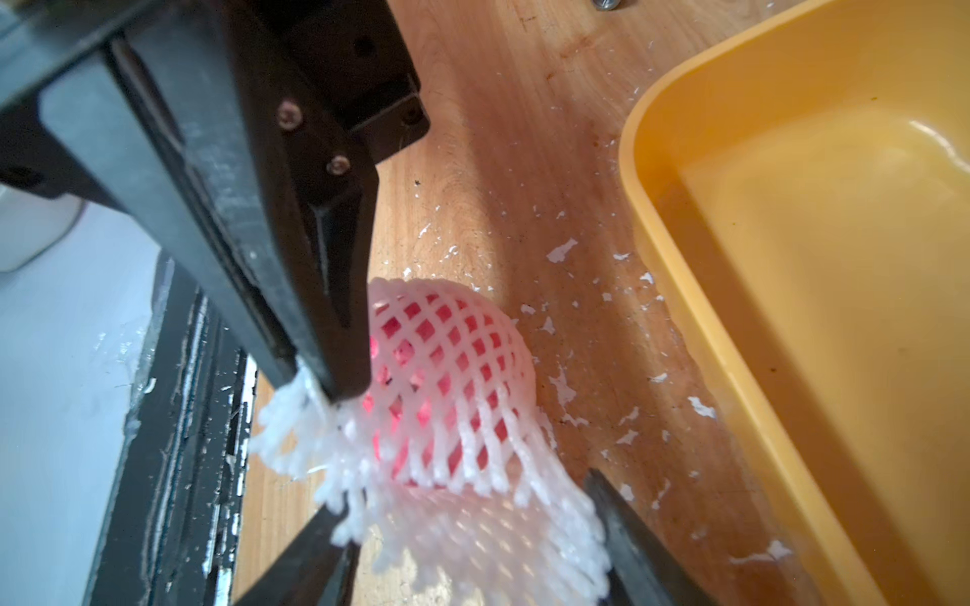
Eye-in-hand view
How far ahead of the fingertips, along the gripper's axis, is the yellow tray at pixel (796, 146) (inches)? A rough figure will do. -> roughly 5 inches
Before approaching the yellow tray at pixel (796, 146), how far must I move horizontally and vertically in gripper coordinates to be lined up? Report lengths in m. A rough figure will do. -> right by 0.17 meters / up by 0.07 meters
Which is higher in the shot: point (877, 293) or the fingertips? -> point (877, 293)
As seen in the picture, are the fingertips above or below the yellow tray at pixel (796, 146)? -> below
